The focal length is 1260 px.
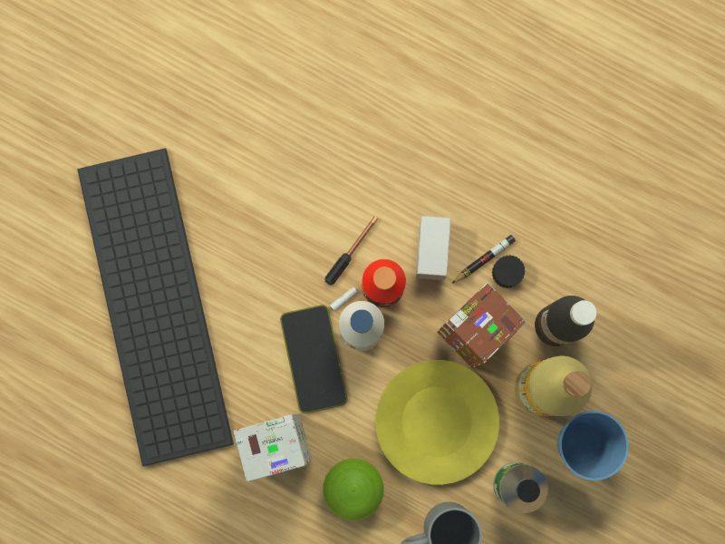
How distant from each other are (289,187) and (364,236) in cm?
13.1

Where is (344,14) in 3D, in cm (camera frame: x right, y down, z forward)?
(-2.6, -37.7, 184.3)

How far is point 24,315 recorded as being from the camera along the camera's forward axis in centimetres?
179.2

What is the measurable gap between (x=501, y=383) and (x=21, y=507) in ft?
2.284

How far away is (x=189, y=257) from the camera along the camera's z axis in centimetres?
178.9

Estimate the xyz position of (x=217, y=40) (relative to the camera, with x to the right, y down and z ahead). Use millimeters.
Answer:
(-212, -338, 1838)

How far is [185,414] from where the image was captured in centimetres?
176.0

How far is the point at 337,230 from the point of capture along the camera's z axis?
180.7 cm

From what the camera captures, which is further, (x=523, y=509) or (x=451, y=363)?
(x=451, y=363)

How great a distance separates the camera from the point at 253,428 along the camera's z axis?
156.7 cm

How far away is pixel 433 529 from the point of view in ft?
5.761

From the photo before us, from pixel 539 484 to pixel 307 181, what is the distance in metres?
0.539

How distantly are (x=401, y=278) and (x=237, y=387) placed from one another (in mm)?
287

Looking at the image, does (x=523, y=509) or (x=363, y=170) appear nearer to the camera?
(x=523, y=509)

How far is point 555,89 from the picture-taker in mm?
1831

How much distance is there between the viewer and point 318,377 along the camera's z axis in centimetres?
177.5

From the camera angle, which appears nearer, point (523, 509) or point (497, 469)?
point (523, 509)

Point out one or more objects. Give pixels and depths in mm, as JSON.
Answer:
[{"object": "marker", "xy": [485, 257], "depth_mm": 1791}]
